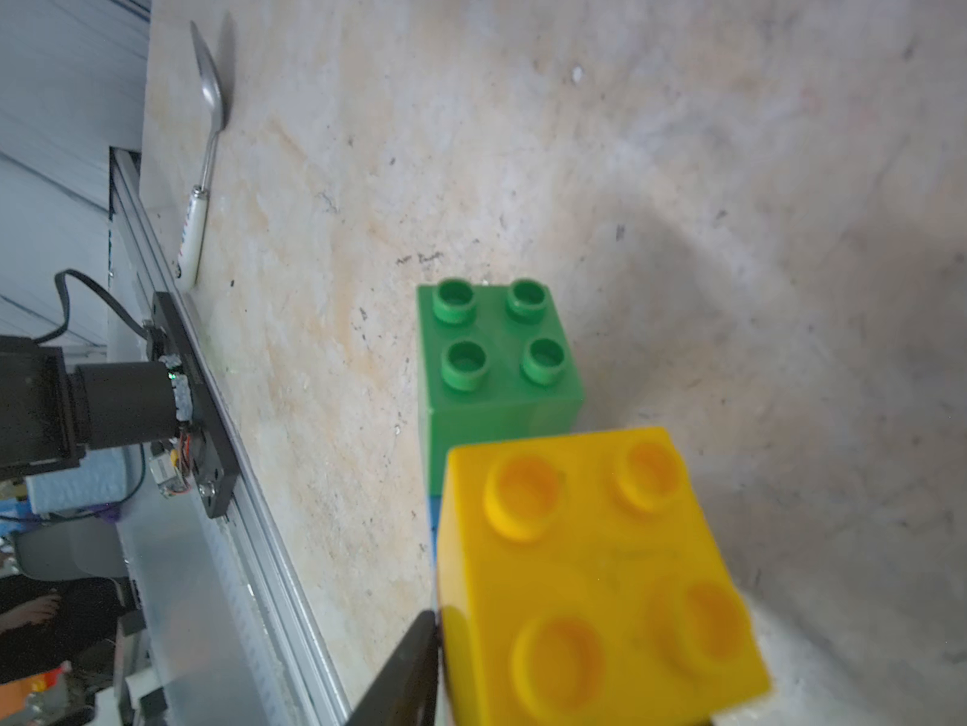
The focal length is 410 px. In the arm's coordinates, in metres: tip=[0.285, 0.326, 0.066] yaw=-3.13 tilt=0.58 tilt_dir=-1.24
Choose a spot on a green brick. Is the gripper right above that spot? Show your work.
Green brick: at (520, 361)
Where the gripper would land: (562, 550)
Error right in the picture ≈ -0.001 m
Error up in the picture ≈ 0.054 m
Picture right, in the arm's axes = (cos(yaw), sin(yaw)) = (cos(-3.13), sin(-3.13)) = (-1.000, -0.012)
Picture up, in the arm's axes = (-sin(yaw), cos(yaw)) = (0.012, -1.000)
Move = error right * picture right + error up * picture up = -0.001 * (-1.000, -0.012) + 0.054 * (0.012, -1.000) = (0.002, -0.054) m
Goal = tip + move = (0.285, 0.326) + (0.002, -0.054) = (0.287, 0.272) m
Length of the move = sqrt(0.002^2 + (-0.054)^2) = 0.054 m
Lined up (within 0.02 m)? 0.054 >= 0.02, so no
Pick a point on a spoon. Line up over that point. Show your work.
Spoon: at (210, 81)
Where the gripper would land: (562, 550)
Error right in the picture ≈ -0.267 m
Error up in the picture ≈ 0.268 m
Picture right, in the arm's axes = (cos(yaw), sin(yaw)) = (cos(-3.13), sin(-3.13)) = (-1.000, -0.012)
Picture up, in the arm's axes = (-sin(yaw), cos(yaw)) = (0.012, -1.000)
Move = error right * picture right + error up * picture up = -0.267 * (-1.000, -0.012) + 0.268 * (0.012, -1.000) = (0.270, -0.265) m
Goal = tip + move = (0.285, 0.326) + (0.270, -0.265) = (0.555, 0.061) m
Length of the move = sqrt(0.270^2 + (-0.265)^2) = 0.378 m
Lined up to begin with (within 0.02 m)? 0.378 >= 0.02, so no
